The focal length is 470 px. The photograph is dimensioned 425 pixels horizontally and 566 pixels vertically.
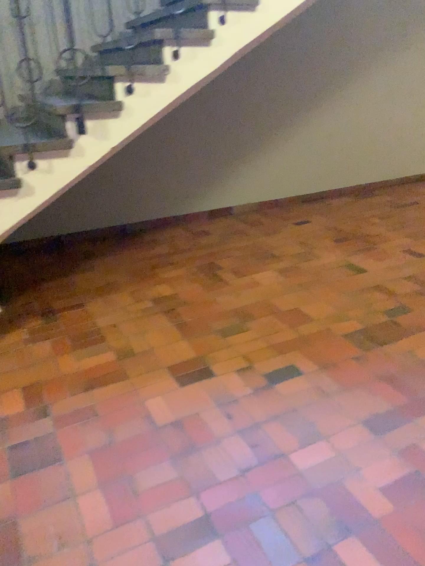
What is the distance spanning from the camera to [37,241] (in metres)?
4.32

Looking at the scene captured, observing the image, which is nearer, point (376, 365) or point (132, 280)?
point (376, 365)

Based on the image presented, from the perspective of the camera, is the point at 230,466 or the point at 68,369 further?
the point at 68,369

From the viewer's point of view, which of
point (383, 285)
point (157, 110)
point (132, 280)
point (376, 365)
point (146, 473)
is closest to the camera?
point (146, 473)

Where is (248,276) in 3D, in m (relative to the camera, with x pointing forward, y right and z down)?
(3.58, 0.28, 0.00)

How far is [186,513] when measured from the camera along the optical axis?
1685mm

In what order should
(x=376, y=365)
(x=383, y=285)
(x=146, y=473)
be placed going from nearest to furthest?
(x=146, y=473)
(x=376, y=365)
(x=383, y=285)

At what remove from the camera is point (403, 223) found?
448cm

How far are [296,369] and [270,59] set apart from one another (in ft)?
10.8

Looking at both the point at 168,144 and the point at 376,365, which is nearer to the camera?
the point at 376,365

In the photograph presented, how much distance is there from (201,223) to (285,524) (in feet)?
11.2

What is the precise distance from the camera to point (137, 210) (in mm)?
4680

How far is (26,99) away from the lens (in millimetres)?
3721

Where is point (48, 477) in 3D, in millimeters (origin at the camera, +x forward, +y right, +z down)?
(1857, -644, 795)

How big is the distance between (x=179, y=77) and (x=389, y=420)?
2095mm

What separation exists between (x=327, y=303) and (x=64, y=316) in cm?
174

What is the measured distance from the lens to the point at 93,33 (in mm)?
3682

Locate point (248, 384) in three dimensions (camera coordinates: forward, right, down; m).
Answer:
(2.37, 0.18, 0.54)

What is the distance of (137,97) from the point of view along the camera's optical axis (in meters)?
2.59

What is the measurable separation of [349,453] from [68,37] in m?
3.63

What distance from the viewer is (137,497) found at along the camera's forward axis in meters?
1.76

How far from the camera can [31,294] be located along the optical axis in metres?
3.41

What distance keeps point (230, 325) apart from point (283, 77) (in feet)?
9.75
